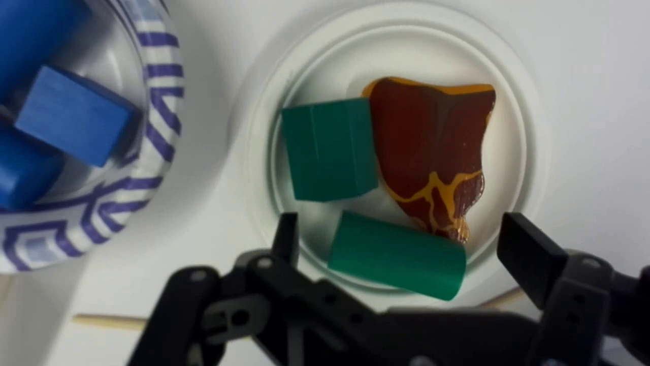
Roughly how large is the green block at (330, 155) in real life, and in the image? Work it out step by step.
Physical size ≈ 4.0 cm
Opposite edges: (323, 103), (337, 199)
Size in pixels = √((337 − 323)² + (199 − 103)²) = 97 px
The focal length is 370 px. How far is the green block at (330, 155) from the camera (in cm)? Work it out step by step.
Depth = focal length × physical size ÷ size in pixels = 370 × 4.0 ÷ 97 = 15.3 cm
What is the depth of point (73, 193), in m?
0.171
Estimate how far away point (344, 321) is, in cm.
8.4
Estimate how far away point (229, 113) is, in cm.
18.2
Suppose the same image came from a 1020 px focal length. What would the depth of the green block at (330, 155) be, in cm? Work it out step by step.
Depth = focal length × physical size ÷ size in pixels = 1020 × 4.0 ÷ 97 = 42.1 cm
